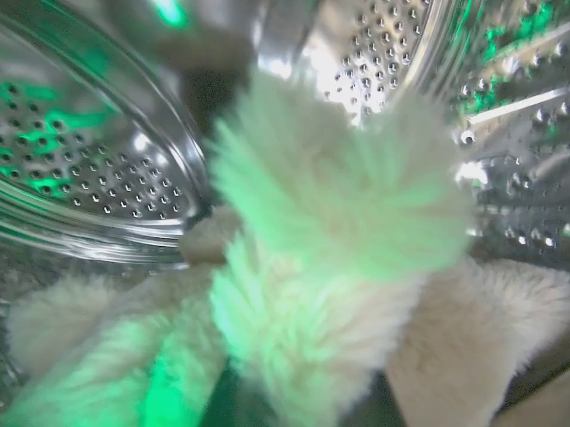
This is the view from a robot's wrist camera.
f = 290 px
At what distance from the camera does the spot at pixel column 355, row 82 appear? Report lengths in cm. 31.5 centimetres
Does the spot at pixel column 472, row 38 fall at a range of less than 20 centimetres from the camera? Nope
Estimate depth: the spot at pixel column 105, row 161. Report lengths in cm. 31.2 centimetres
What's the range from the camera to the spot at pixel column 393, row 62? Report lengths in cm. 30.5 centimetres
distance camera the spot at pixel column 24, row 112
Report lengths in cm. 26.7 centimetres
